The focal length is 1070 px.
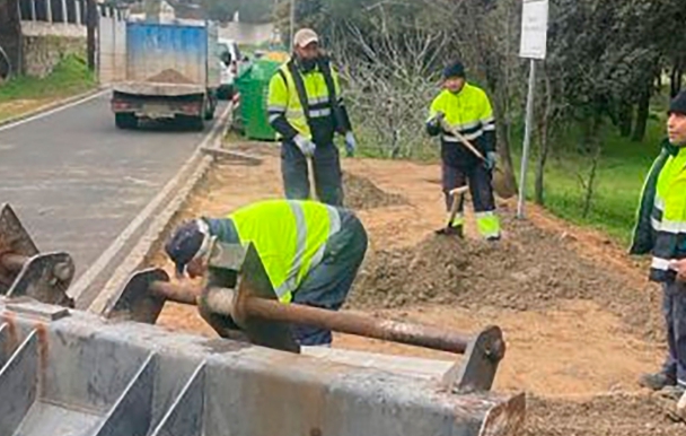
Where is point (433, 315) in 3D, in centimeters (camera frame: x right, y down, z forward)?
(64, 69, 765)

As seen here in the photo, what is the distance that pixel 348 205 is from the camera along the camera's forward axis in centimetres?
1249

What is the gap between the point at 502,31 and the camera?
1465cm

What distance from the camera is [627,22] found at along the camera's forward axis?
50.5 feet

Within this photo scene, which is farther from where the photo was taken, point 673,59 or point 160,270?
point 673,59

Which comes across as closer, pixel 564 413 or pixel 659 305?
pixel 564 413

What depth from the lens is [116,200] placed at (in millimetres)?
12524

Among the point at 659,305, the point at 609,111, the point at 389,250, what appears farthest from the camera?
the point at 609,111

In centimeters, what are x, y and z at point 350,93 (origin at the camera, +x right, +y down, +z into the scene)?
(13, -224, 1930)

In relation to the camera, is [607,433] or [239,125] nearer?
[607,433]

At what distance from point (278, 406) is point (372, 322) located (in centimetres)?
33

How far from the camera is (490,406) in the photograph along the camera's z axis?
2399 mm

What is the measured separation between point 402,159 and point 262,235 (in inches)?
557

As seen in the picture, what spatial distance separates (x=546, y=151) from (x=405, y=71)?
16.6 feet

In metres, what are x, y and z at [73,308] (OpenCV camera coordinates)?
(-0.81, 0.27, 3.23)

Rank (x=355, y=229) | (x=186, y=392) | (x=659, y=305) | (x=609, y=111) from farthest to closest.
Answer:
(x=609, y=111) > (x=659, y=305) > (x=355, y=229) > (x=186, y=392)

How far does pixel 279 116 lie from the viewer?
28.8 ft

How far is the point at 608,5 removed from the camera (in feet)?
50.9

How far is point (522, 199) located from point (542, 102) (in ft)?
9.13

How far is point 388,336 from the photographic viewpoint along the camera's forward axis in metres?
2.64

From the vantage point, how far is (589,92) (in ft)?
52.0

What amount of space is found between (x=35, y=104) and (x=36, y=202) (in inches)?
664

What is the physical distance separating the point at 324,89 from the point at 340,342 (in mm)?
2904
